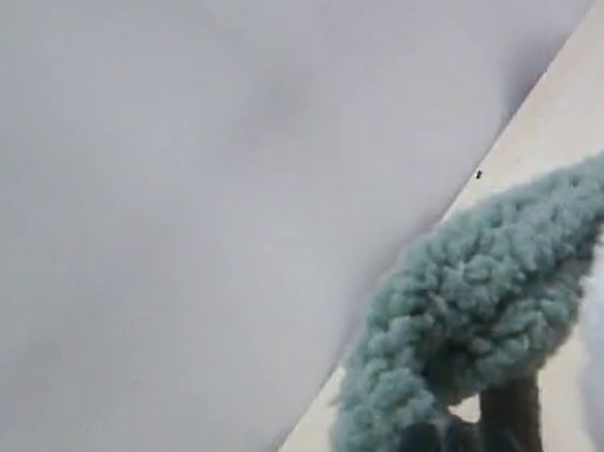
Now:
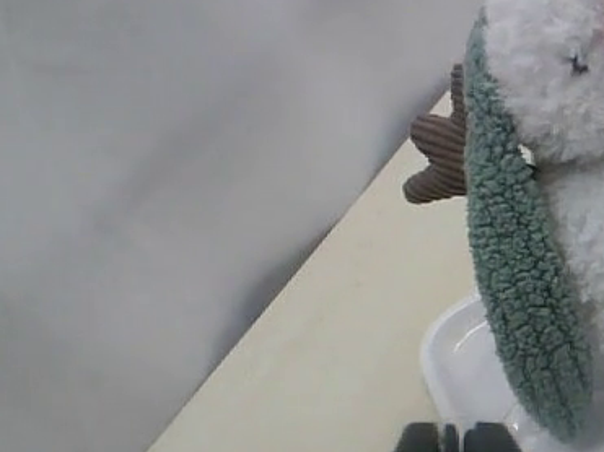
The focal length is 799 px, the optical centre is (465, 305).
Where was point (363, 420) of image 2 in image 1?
out of view
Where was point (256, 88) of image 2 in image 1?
[134, 251]
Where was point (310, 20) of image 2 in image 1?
[215, 147]
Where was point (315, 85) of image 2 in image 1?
[227, 235]
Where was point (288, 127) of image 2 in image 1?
[190, 299]
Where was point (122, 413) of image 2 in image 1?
out of view
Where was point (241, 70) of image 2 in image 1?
[109, 229]
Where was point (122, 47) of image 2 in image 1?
out of view
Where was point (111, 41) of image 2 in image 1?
out of view
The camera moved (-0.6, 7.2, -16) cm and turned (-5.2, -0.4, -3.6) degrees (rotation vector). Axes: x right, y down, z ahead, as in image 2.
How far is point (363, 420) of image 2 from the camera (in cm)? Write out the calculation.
In image 1: out of view, so can't triangulate
Depth by eye ≈ 42.7 cm
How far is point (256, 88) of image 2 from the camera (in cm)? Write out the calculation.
In image 1: (134, 251)
Lens distortion: small
Corrected for the turn = (134, 251) rotated by (5.2, 0.4, 3.6) degrees = (143, 157)
Disparity in x = 143 - 256 = -113 px
Pixels from centre = 143 - 465 = -322 px
Depth = (focal length · move right - pixels from centre · move ahead) / disparity = (799 · (-0.6) - (-322) · (-16)) / (-113) = (-479.4 - 5152) / (-113) = -5631.4 / (-113) = 49.8 cm
